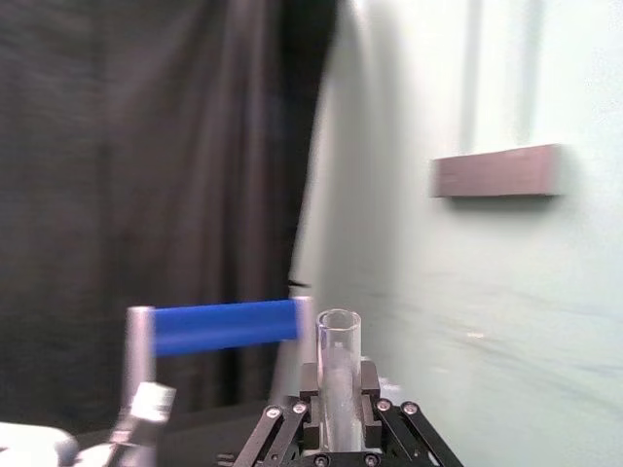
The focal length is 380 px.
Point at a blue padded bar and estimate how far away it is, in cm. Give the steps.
Position in the image: (185, 330)
Endpoints: (223, 305), (226, 347)
Span in pixels = sqrt((226 - 223)^2 + (347 - 305)^2) = 42 px
Physical span: about 6.7 cm
Distance from the camera = focal length * physical span / span in pixels = 380 * 6.7 / 42 = 60.6 cm
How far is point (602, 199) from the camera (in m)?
0.652
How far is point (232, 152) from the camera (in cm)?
119.5
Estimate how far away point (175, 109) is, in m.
1.170
